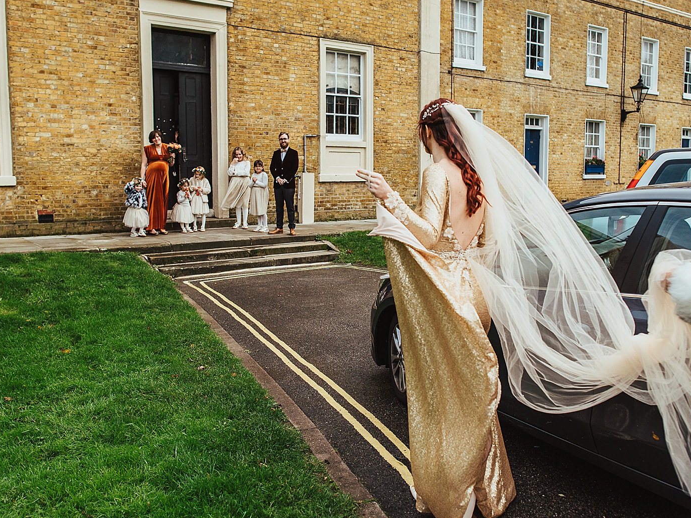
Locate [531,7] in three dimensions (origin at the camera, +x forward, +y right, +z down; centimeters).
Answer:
(1982, 591, -799)

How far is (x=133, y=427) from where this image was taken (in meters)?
4.08

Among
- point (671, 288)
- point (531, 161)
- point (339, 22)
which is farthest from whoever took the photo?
point (531, 161)

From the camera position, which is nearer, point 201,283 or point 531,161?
point 201,283

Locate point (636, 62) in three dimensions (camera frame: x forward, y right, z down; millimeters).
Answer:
(22866, 10678, -7211)

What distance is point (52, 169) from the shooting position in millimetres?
12492

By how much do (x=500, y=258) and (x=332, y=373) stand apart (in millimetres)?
2775

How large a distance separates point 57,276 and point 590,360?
7171 millimetres

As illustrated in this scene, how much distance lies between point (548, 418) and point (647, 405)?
0.74 meters

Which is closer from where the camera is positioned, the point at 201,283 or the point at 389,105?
the point at 201,283

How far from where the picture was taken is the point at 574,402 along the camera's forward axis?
3.07m

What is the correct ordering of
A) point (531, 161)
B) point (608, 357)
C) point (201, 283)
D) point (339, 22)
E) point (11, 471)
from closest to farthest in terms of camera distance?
point (608, 357), point (11, 471), point (201, 283), point (339, 22), point (531, 161)

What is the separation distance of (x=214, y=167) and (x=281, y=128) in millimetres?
1911

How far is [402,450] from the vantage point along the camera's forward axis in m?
4.11

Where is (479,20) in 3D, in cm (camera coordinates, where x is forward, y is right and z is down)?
(1878, 404, -718)

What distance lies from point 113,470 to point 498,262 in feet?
7.93

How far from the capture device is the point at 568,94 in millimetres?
21023

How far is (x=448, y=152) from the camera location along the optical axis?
333cm

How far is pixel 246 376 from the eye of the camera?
16.9 ft

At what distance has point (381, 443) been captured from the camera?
4219 mm

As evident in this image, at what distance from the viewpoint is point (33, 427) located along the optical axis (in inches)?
158

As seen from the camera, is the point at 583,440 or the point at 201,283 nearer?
the point at 583,440

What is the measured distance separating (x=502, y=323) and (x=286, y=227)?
11559 mm
